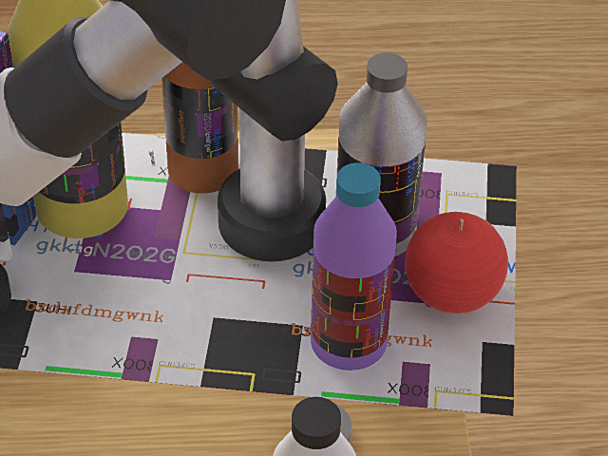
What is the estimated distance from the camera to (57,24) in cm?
110.0

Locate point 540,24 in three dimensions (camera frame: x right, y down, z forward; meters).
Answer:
(0.427, -0.369, 2.797)

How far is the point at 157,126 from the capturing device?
102.01 inches

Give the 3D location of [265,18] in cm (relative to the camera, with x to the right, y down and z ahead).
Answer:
(-2.0, -11.1, 81.7)

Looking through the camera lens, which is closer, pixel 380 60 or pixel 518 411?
pixel 380 60

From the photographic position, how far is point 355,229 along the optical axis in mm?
1061

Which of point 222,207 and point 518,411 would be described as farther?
point 518,411

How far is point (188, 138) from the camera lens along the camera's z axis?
1240 mm

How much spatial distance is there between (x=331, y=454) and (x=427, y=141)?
1.673m

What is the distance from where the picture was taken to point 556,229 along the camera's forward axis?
244.3 centimetres

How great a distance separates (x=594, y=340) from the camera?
7.505 ft

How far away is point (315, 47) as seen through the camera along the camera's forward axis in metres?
2.740

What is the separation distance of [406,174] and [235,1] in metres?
0.405

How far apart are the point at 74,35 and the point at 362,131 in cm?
34.8

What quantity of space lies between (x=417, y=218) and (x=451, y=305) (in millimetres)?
103

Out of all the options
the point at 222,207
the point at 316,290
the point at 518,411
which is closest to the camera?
the point at 316,290

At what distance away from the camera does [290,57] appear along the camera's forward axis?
1.102 meters

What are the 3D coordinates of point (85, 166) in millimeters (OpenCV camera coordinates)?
(-169, -47, 1191)

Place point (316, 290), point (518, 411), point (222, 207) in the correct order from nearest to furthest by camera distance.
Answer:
point (316, 290) < point (222, 207) < point (518, 411)

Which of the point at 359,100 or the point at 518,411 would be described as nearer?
the point at 359,100

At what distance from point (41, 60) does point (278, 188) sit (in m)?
0.371

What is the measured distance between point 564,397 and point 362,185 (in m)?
1.243

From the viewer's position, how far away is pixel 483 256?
45.31 inches
